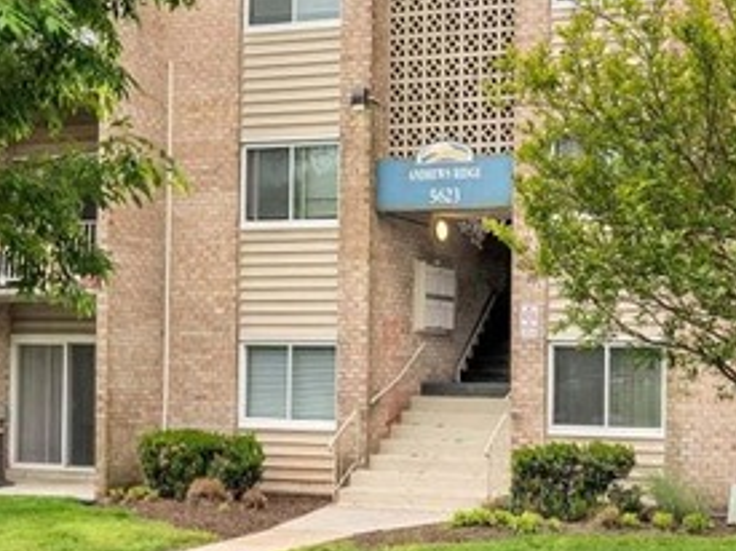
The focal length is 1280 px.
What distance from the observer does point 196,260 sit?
20136 millimetres

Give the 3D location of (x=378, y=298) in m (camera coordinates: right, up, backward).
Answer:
(0.17, -0.34, -19.12)

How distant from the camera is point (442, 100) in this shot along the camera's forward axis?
19.0 meters

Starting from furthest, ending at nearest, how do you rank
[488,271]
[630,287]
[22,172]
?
[488,271] > [630,287] > [22,172]

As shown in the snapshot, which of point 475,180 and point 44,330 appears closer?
point 475,180

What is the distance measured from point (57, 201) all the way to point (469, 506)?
39.8 ft

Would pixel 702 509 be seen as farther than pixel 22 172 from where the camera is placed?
Yes

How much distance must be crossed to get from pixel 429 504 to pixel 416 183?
4.66 metres

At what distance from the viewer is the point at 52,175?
231 inches

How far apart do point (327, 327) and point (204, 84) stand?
14.3 ft

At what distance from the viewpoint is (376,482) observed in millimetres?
18271

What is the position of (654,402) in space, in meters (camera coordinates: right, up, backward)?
(3.88, -1.72, -17.01)

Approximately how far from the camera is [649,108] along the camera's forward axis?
8.67m

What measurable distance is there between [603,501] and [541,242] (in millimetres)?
7805

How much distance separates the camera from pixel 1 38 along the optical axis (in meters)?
4.52

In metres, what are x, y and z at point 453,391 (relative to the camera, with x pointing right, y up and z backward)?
(1.36, -1.84, -20.07)

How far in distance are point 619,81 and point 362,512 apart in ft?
32.4

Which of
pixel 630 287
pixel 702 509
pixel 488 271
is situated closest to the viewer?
pixel 630 287

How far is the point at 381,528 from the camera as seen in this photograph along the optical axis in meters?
15.7

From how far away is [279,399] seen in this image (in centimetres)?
1958

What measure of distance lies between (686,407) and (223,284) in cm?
741

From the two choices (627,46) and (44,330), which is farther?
(44,330)

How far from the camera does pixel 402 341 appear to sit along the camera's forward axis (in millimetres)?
19755
